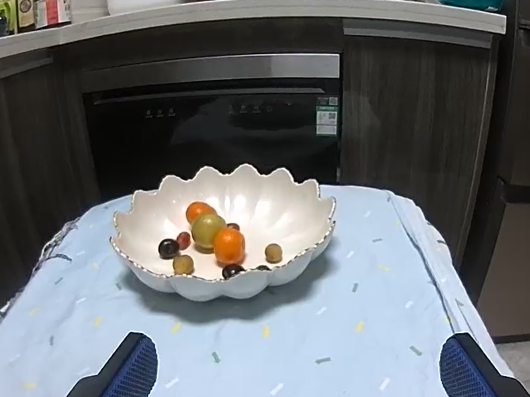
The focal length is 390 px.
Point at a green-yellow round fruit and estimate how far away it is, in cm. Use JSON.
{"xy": [208, 229], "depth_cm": 47.6}
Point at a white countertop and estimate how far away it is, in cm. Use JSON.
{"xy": [230, 11], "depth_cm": 63.9}
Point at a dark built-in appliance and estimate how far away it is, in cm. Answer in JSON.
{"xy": [217, 118], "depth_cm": 77.9}
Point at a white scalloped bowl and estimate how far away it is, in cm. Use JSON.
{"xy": [173, 203], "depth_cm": 54.2}
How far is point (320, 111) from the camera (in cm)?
76.4
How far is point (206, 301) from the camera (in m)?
0.391
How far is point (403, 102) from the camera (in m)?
0.745
